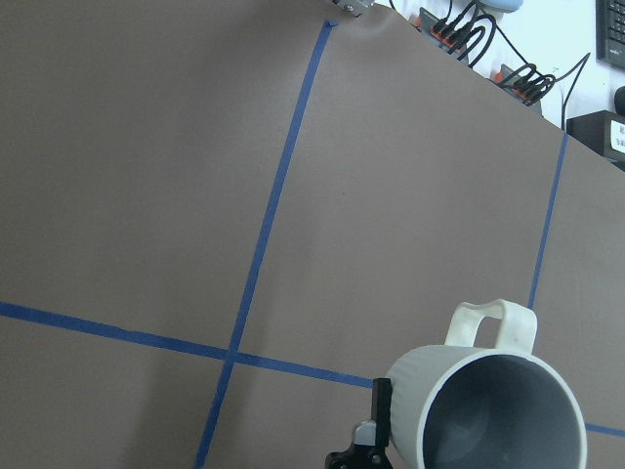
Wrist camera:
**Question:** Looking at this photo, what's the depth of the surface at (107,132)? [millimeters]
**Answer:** I'd estimate 375 millimeters.

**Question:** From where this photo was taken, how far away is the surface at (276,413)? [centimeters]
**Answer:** About 44.0 centimeters from the camera.

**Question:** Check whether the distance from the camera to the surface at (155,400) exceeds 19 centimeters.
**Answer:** Yes.

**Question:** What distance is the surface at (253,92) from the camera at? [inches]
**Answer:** Around 17.1 inches.

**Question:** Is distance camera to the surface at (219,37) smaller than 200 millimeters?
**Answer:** No.

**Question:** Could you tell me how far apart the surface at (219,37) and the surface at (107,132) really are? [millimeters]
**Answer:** 136 millimeters or so.

